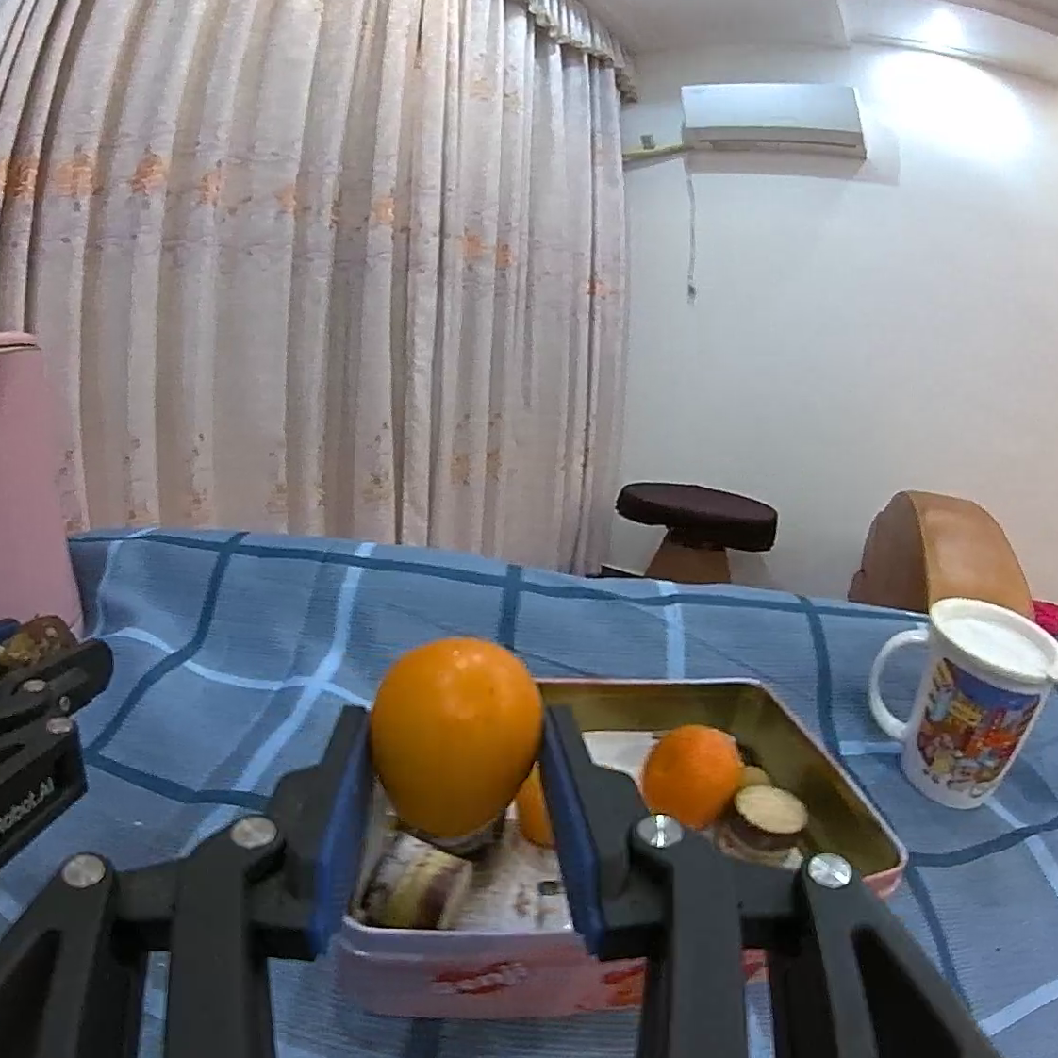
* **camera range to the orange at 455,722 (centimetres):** 10.3
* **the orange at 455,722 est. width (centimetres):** 3.2
